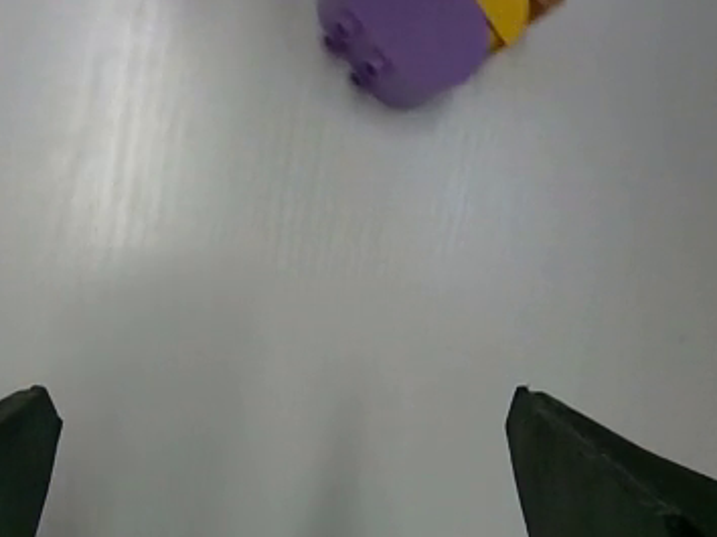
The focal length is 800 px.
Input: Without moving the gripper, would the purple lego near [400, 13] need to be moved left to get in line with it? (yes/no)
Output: yes
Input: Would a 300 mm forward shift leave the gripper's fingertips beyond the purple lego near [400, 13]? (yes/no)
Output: yes
